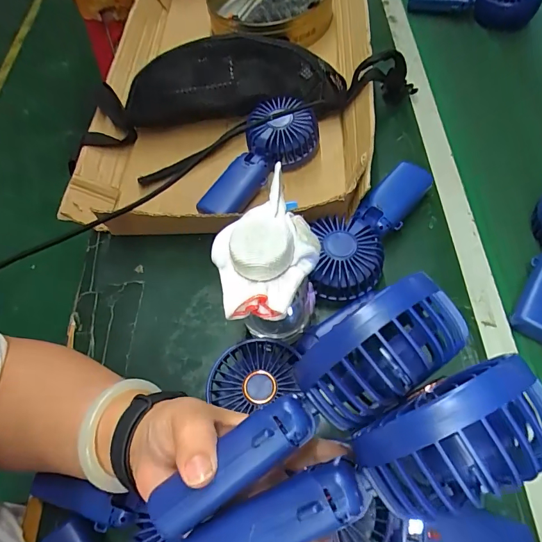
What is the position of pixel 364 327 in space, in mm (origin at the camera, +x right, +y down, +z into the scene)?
(41, 25, 172)

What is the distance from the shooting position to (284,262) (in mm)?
269

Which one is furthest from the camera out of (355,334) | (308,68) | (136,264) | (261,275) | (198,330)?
(308,68)

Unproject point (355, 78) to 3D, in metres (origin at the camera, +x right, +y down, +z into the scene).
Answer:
(0.107, -0.242, 0.495)

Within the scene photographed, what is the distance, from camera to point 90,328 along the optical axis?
0.409 meters

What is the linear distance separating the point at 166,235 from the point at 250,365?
0.633 ft

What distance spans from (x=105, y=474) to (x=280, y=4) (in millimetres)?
642

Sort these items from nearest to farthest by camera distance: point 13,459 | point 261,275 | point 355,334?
point 355,334 → point 261,275 → point 13,459

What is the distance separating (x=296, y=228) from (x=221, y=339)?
0.157m

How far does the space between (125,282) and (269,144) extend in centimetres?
22.7

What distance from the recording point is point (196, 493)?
19.6 cm

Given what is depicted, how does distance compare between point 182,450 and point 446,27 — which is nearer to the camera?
point 182,450

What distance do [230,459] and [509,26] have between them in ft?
2.358

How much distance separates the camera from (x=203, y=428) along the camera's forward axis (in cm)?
19.8

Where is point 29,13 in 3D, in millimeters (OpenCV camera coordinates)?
(-1017, -1084, 1655)

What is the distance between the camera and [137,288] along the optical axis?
0.427 m

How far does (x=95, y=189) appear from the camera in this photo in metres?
0.461

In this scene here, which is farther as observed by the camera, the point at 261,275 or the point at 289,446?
the point at 261,275

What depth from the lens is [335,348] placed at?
0.175m

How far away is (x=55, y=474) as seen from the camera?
0.995 ft

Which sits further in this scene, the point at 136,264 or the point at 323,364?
the point at 136,264

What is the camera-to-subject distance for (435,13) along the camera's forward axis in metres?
0.609

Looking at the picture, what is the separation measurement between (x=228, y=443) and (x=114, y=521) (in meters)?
0.174
